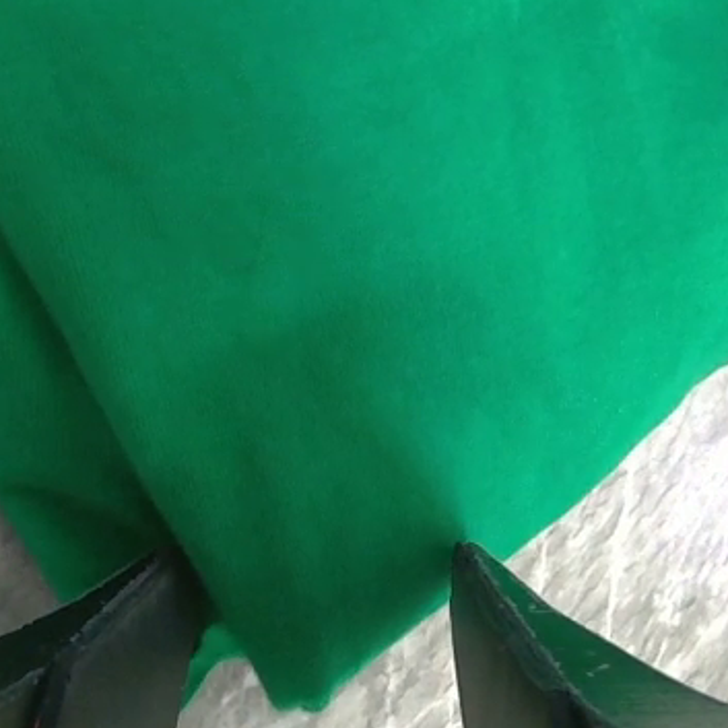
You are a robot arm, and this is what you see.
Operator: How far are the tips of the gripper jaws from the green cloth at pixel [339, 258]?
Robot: Approx. 0.054 meters
